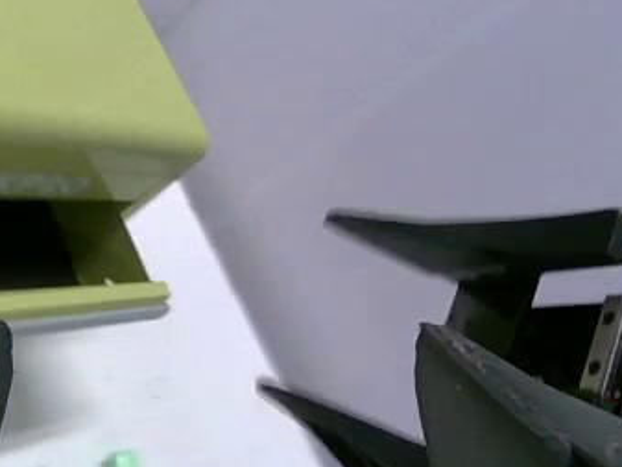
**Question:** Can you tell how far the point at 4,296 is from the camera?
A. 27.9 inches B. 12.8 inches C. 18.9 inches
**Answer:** B.

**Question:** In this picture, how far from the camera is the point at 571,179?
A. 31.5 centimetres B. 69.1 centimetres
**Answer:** B.

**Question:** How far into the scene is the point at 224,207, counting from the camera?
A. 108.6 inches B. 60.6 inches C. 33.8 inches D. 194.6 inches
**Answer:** C.

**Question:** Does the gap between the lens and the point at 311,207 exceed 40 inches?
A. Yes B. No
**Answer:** B.

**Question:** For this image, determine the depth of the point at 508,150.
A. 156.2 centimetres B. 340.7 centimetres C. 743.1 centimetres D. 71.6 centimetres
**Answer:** D.

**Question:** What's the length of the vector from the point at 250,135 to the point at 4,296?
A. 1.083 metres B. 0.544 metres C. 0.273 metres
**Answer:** B.

